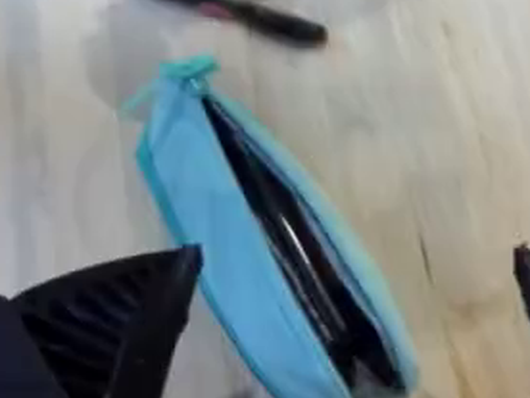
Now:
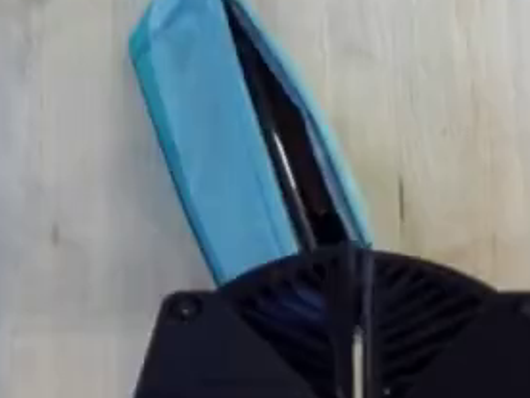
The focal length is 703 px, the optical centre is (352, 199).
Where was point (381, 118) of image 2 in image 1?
[391, 181]
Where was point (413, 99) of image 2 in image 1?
[421, 156]
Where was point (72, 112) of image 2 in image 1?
[93, 230]
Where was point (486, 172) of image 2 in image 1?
[508, 214]
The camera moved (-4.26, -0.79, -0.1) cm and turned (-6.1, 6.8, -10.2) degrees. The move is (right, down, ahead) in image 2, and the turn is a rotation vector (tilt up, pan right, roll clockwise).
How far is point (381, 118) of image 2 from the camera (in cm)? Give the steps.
Same point in image 1: (391, 181)
Lens distortion: small
With the camera's turn undone = (391, 181) rotated by (6.1, -6.8, 10.2) degrees = (317, 106)
Disparity in x = 317 − 381 = -64 px
Pixels from centre = 317 − 352 = -35 px
Depth = (focal length × move right − pixels from centre × move ahead) / disparity = (703 × (-4.26) − (-35) × (-0.1)) / (-64) = (-2994.78 − 3.5) / (-64) = -2998.28 / (-64) = 46.8 cm
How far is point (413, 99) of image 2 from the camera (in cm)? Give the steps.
Same point in image 1: (421, 156)
Lens distortion: small
With the camera's turn undone = (421, 156) rotated by (6.1, -6.8, 10.2) degrees = (351, 86)
Disparity in x = 351 − 413 = -62 px
Pixels from centre = 351 − 352 = -1 px
Depth = (focal length × move right − pixels from centre × move ahead) / disparity = (703 × (-4.26) − (-1) × (-0.1)) / (-62) = (-2994.78 − 0.1) / (-62) = -2994.88 / (-62) = 48.3 cm
